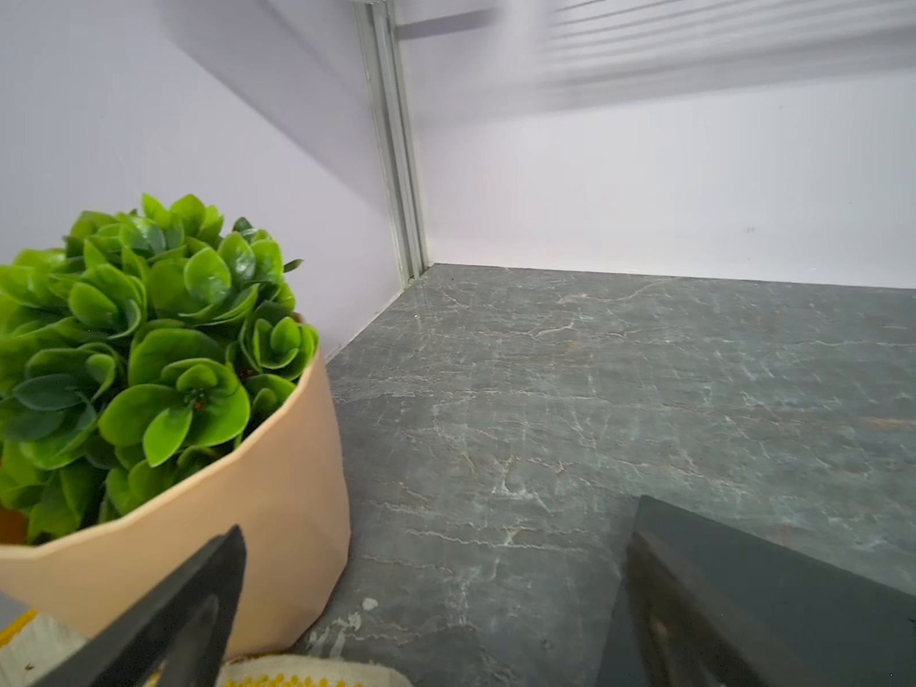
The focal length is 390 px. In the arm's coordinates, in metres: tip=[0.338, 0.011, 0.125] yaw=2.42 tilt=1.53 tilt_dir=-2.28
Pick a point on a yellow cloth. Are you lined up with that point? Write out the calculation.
Yellow cloth: at (18, 654)
Where the gripper would land, going straight down: below the picture
Offset right in the picture ≈ -0.204 m
Offset up in the picture ≈ 0.036 m
Picture right, in the arm's axes = (cos(yaw), sin(yaw)) = (cos(2.42), sin(2.42)) = (-0.751, 0.661)
Picture up, in the arm's axes = (-sin(yaw), cos(yaw)) = (-0.661, -0.751)
Move = offset right × picture right + offset up × picture up = -0.204 × (-0.751, 0.661) + 0.036 × (-0.661, -0.751) = (0.129, -0.162) m
Target = tip + move = (0.338, 0.011) + (0.129, -0.162) = (0.467, -0.151) m
Length of the move = √(0.129² + (-0.162)²) = 0.207 m
Lined up (within 0.02 m)? 0.207 ≥ 0.02, so no
